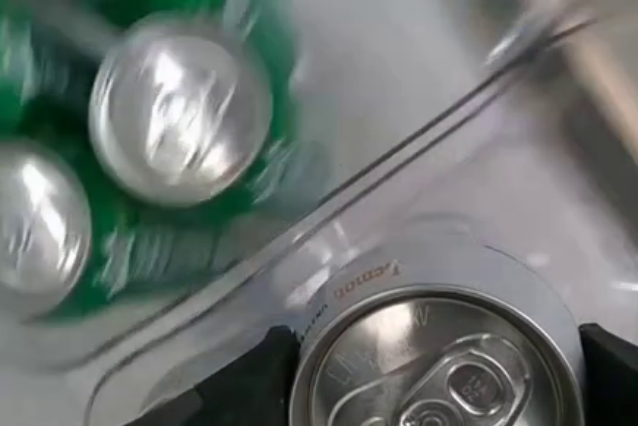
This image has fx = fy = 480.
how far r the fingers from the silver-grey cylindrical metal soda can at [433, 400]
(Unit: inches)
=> roughly 0.6 in
